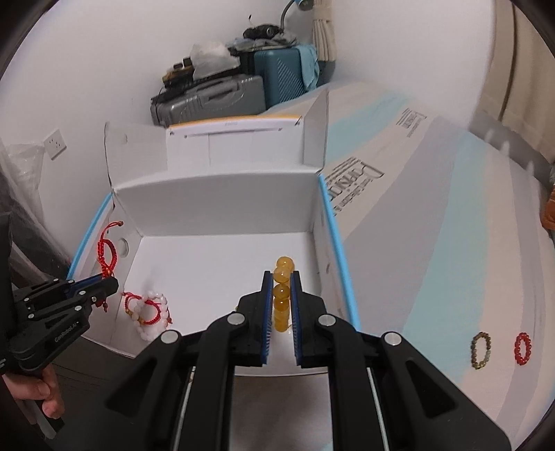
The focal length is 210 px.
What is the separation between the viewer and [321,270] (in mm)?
270

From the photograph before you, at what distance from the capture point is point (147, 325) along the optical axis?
0.786ft

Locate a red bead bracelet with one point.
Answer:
[523, 348]

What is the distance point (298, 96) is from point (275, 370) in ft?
3.522

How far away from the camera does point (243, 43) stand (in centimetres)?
66.2

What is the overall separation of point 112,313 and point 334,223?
0.351m

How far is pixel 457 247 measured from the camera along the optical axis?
32.0 centimetres

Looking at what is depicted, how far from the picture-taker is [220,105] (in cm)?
67.0

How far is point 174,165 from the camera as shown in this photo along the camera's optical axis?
0.467 m

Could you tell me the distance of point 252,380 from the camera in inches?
8.14

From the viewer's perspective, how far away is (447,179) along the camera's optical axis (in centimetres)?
46.4

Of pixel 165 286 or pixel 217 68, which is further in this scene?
pixel 217 68

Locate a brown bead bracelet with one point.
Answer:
(480, 349)

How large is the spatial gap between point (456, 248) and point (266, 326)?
424mm

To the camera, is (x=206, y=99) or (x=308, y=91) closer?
(x=206, y=99)

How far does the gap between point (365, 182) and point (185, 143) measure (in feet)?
1.421

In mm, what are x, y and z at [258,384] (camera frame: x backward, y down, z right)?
(-203, 190, -30)

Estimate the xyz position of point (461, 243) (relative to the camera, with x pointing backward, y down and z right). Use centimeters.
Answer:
(-32.5, 3.5, 36.4)

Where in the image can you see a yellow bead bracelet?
(282,295)

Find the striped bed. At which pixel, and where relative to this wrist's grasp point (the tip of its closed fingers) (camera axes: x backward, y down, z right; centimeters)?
(434, 243), offset (-20.0, -0.4, 28.2)

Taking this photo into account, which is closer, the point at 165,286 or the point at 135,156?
the point at 165,286
